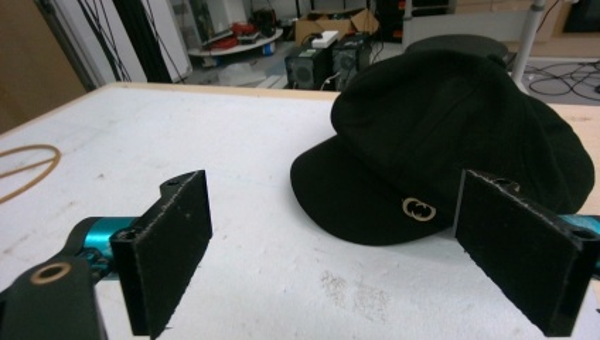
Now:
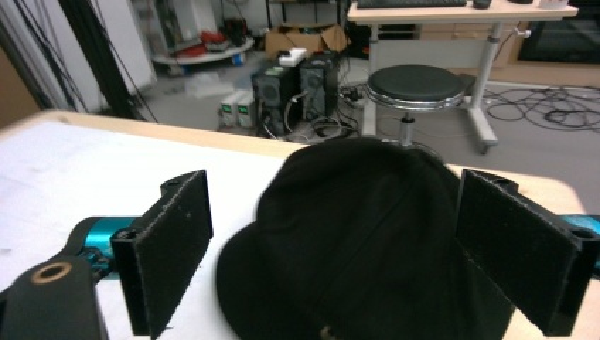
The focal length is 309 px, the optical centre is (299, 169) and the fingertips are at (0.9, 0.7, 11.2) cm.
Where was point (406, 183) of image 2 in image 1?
[475, 80]
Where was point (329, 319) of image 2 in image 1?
[413, 182]
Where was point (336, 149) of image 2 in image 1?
[403, 58]
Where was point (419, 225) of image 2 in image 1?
[492, 110]
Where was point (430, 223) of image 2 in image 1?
[504, 107]
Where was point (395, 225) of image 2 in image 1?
[469, 110]
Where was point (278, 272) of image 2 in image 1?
[360, 152]
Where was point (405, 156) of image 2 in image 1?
[473, 58]
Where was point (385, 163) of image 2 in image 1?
[453, 67]
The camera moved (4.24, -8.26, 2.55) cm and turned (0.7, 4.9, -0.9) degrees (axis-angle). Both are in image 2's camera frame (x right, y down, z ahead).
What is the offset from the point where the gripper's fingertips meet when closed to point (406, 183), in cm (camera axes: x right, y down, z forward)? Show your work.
Match in image 1: (475, 80)
Lens distortion: small
Corrected for the turn = (475, 80) rotated by (-0.7, -4.9, 0.9) degrees = (442, 90)
Shift in y = 90 - 183 = -93 px
Pixels from centre = 90 - 169 = -79 px
Depth = (focal length * move down - pixels from centre * move ahead) / shift = (309 * (-8.26) - (-79) * 2.55) / (-93) = (-2552.34 - (-201.45)) / (-93) = -2350.89 / (-93) = 25.3 cm
Right of the camera = (x - centre x) * depth / focal length = (406 - 299) * 25.3 / 309 = 8.8 cm
Down from the camera = (y - centre y) * depth / focal length = (183 - 169) * 25.3 / 309 = 1.1 cm
From the fingertips = (right, down, depth) - fingertips = (8.8, 1.1, 25.3) - (0.9, 0.7, 11.2) = (7.9, 0.4, 14.1) cm
Between the fingers? no
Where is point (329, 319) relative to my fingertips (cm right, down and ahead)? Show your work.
Match in image 1: (413, 182)
Lens distortion: small
Corrected for the turn = (413, 182) rotated by (-0.7, -4.9, 0.9) degrees = (384, 187)
Shift in y = 187 - 319 = -132 px
Pixels from centre = 187 - 169 = 18 px
Depth = (focal length * move down - pixels from centre * move ahead) / shift = (309 * (-8.26) - 18 * 2.55) / (-132) = (-2552.34 - 45.9) / (-132) = -2598.24 / (-132) = 19.7 cm
Right of the camera = (x - centre x) * depth / focal length = (329 - 299) * 19.7 / 309 = 1.9 cm
Down from the camera = (y - centre y) * depth / focal length = (319 - 169) * 19.7 / 309 = 9.6 cm
From the fingertips = (right, down, depth) - fingertips = (1.9, 9.6, 19.7) - (0.9, 0.7, 11.2) = (1.0, 8.9, 8.5) cm
Between the fingers? no
